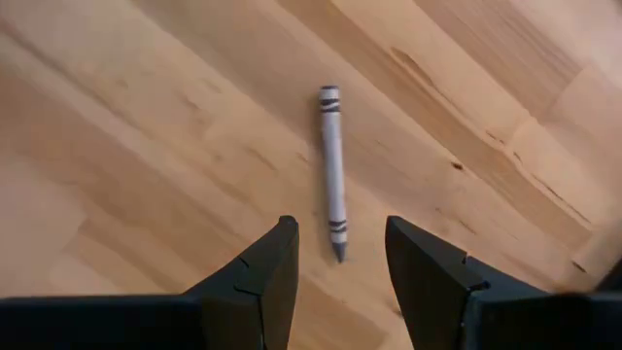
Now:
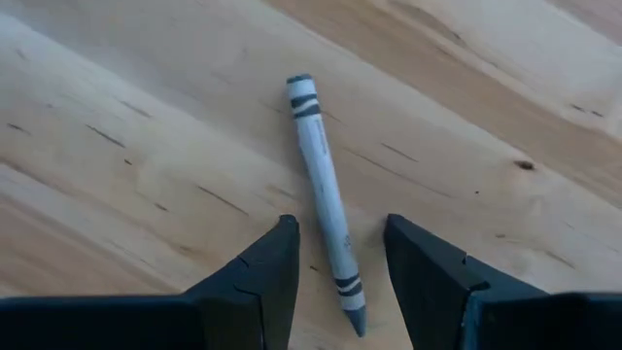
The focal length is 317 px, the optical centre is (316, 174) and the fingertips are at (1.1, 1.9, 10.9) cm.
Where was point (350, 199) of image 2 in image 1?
[347, 171]
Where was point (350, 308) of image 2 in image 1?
[337, 241]
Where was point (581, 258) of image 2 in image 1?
[481, 228]
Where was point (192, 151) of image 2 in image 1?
[247, 121]
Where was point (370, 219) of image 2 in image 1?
[358, 186]
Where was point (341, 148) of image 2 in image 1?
[347, 135]
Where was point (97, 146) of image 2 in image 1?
[178, 108]
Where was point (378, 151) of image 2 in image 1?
[369, 142]
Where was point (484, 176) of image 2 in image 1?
[432, 169]
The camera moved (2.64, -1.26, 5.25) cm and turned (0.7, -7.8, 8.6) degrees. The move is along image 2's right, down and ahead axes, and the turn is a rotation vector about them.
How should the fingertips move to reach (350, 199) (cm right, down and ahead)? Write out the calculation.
Match in image 1: (347, 171)
Lens distortion: small
Without the rotation = (347, 171) rotated by (-0.7, 7.8, -8.6) degrees = (391, 167)
Parallax in x = 391 − 350 = 41 px
Pixels from centre = 391 − 316 = 75 px
Depth = (focal length × move right − pixels from centre × move ahead) / parallax = (317 × 2.64 − 75 × 5.25) / 41 = (836.88 − 393.75) / 41 = 443.13 / 41 = 10.8 cm
Right of the camera = (x − centre x) × depth / focal length = (350 − 316) × 10.8 / 317 = 1.2 cm
Down from the camera = (y − centre y) × depth / focal length = (199 − 174) × 10.8 / 317 = 0.9 cm
From the fingertips = (right, down, depth) − fingertips = (1.2, 0.9, 10.8) − (1.1, 1.9, 10.9) = (0.1, -1.0, -0.1) cm
Is that point where the fingertips would close? yes
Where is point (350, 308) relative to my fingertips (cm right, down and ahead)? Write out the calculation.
Match in image 1: (337, 241)
Lens distortion: small
Without the rotation = (337, 241) rotated by (-0.7, 7.8, -8.6) degrees = (391, 239)
Parallax in y = 239 − 308 = -69 px
Pixels from centre = 239 − 174 = 65 px
Depth = (focal length × move down − pixels from centre × move ahead) / parallax = (317 × (-1.26) − 65 × 5.25) / (-69) = (-399.42 − 341.25) / (-69) = -740.67 / (-69) = 10.7 cm
Right of the camera = (x − centre x) × depth / focal length = (350 − 316) × 10.7 / 317 = 1.1 cm
Down from the camera = (y − centre y) × depth / focal length = (308 − 174) × 10.7 / 317 = 4.5 cm
From the fingertips = (right, down, depth) − fingertips = (1.1, 4.5, 10.7) − (1.1, 1.9, 10.9) = (0.0, 2.6, -0.2) cm
Is that point where the fingertips would close? no
